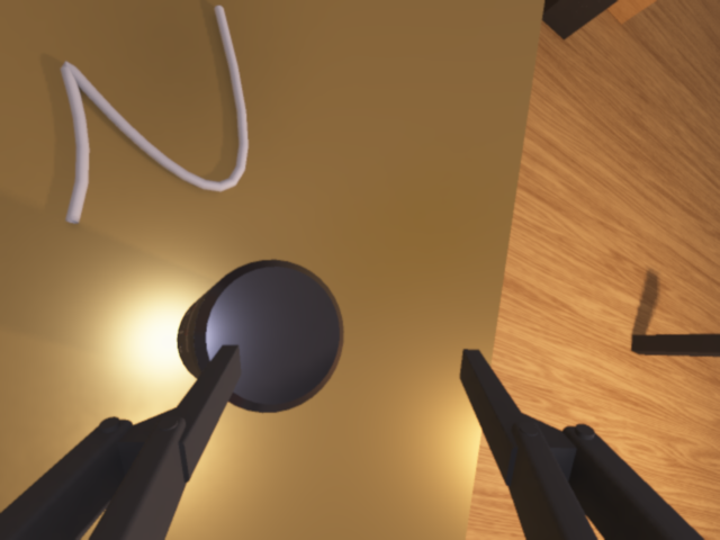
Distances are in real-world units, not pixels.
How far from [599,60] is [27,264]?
279.5 centimetres

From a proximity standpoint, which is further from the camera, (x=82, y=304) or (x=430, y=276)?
(x=430, y=276)

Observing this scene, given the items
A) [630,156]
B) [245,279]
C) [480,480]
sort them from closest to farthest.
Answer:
[245,279] < [480,480] < [630,156]

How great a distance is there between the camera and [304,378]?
6.69 inches

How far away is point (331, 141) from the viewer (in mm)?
340

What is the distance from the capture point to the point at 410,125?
15.16 inches

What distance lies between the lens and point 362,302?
1.078ft

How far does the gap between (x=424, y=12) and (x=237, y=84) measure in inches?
9.57

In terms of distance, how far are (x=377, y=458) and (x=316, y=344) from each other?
18.3 cm

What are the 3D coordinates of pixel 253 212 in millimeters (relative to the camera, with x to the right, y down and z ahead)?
(-80, -44, 297)

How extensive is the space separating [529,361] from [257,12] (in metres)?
1.572

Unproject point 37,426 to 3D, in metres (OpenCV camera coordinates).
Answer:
(-0.180, 0.088, 0.219)

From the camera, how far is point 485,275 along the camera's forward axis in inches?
15.76

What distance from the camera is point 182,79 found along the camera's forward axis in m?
0.288

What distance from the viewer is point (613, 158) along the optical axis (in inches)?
83.85

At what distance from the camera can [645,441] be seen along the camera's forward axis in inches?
72.78

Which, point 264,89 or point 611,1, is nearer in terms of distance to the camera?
point 264,89
